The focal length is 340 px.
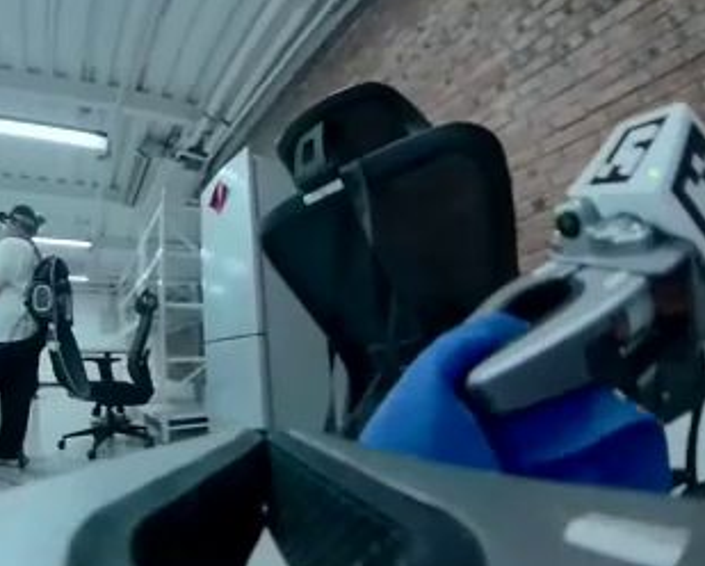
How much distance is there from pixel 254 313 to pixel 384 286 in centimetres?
86.6

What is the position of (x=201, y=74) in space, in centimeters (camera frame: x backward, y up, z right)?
(-232.6, 172.7, -114.5)

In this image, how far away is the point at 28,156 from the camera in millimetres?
2389

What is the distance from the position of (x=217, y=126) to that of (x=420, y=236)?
2.561 meters

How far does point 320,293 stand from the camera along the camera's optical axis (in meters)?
0.722

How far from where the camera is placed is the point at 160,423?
2006 millimetres

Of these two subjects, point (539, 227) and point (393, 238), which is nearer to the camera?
point (393, 238)

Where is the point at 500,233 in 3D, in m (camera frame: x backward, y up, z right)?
(-0.520, 0.070, 0.223)

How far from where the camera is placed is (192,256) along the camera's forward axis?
249.0cm

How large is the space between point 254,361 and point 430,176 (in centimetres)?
98.2

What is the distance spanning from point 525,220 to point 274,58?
5.927 ft

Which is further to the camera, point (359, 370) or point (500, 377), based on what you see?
point (359, 370)

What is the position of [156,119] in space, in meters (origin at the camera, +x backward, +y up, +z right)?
(-2.653, 1.561, -1.773)

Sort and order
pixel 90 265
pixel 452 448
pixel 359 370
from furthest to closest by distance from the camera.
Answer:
pixel 90 265 > pixel 359 370 > pixel 452 448

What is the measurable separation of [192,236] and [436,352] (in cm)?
273.8

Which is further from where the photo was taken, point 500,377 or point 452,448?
point 500,377

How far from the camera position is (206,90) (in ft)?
8.263

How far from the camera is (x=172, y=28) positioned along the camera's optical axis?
182.3cm

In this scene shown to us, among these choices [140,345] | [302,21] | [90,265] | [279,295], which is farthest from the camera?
[90,265]

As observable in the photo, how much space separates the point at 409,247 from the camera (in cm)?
57.6

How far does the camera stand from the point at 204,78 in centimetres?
238.1

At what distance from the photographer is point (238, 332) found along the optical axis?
4.372 ft

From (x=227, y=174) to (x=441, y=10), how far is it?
1245 millimetres
